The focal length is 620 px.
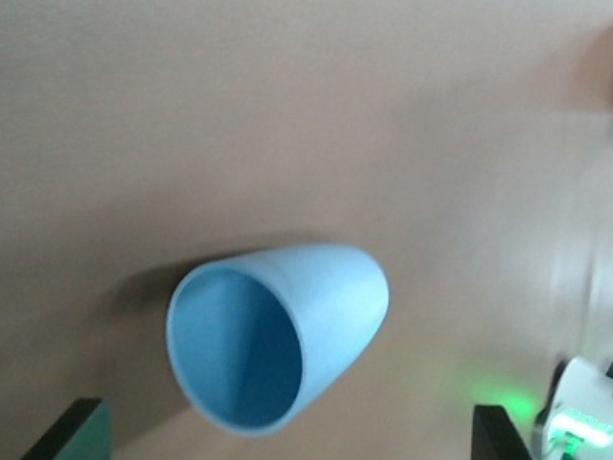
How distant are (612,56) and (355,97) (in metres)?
0.646

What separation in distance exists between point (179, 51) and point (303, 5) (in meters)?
0.088

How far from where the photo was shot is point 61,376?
25.6cm

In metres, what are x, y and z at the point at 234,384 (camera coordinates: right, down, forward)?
(-0.036, 0.077, 0.312)

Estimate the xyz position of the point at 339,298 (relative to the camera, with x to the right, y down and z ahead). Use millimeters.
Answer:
(16, 32, 295)

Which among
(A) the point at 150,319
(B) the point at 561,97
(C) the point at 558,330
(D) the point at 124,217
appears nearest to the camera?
(D) the point at 124,217

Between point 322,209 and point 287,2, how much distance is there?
123mm

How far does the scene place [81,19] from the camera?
230mm

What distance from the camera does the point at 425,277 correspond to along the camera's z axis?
19.97 inches

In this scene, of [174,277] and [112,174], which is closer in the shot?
[112,174]

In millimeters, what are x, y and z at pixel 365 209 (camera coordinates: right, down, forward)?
(40, -14, 413)

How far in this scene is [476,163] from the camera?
21.43 inches

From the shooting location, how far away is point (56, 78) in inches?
8.93

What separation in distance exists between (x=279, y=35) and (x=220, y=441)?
22.0 centimetres

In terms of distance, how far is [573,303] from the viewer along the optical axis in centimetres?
95.7

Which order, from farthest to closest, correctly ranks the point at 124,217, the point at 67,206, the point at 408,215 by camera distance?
the point at 408,215
the point at 124,217
the point at 67,206

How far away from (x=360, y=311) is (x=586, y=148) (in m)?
0.660

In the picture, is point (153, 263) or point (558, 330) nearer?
point (153, 263)

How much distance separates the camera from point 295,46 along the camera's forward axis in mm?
325

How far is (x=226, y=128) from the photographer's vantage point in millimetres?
299

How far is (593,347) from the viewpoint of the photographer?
1.153 meters

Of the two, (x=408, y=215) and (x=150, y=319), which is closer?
(x=150, y=319)

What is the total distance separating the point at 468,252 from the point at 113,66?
0.409m
